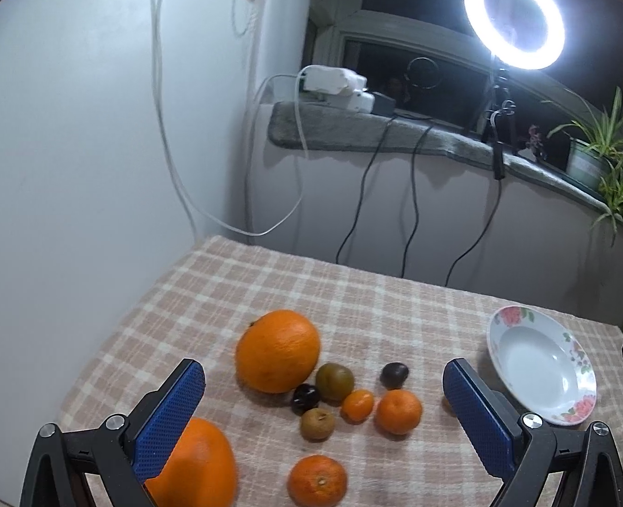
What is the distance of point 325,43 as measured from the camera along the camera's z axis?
0.931 meters

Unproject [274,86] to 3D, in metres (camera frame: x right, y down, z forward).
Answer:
(-0.081, -0.351, 0.518)

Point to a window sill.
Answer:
(376, 132)

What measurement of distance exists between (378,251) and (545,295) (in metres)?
0.447

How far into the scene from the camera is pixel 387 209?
0.521 m

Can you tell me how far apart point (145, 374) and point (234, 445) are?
107mm

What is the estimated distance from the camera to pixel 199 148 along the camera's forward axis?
0.360 meters

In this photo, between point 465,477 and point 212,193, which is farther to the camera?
point 212,193

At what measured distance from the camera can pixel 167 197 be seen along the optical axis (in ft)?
1.037

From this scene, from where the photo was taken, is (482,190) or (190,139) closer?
(190,139)

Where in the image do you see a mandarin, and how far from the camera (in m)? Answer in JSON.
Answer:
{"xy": [317, 481], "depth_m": 0.131}

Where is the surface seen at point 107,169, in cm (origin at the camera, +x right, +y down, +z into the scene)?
(-19.1, -8.3, 20.8)

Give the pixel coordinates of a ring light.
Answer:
(514,19)

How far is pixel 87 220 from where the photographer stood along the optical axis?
195mm

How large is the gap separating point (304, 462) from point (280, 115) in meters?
0.493

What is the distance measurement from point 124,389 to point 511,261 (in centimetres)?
68.2

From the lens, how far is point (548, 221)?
436mm

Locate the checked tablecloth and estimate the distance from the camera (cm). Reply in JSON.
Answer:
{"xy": [376, 304], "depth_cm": 32.4}

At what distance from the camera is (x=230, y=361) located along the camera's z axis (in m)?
0.240

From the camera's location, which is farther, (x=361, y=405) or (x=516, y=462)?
(x=361, y=405)

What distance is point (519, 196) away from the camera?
1.425ft
